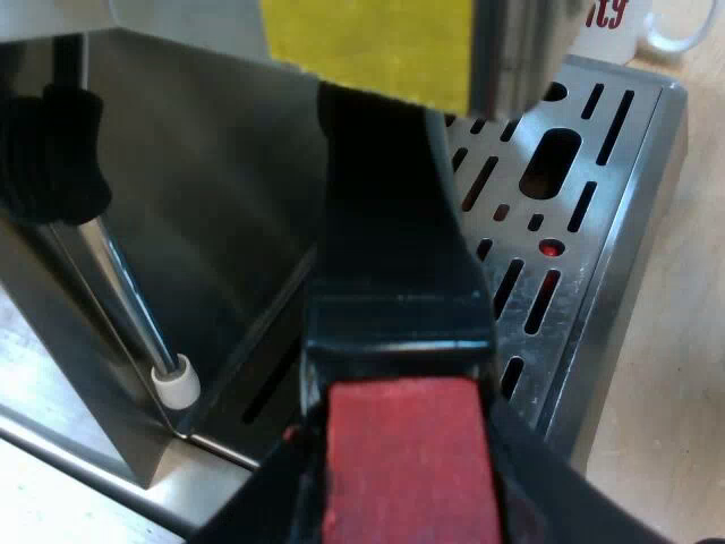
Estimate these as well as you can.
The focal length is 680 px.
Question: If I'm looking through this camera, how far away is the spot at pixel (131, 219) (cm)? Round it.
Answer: 18 centimetres.

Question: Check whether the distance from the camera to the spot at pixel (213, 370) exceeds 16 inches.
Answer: No.

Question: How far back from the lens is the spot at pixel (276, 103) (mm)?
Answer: 238 millimetres.

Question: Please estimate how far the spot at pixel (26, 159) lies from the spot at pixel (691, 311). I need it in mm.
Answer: 306 millimetres.

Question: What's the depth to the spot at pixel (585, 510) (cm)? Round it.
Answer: 8 centimetres.

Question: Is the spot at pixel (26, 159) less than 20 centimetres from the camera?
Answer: Yes.

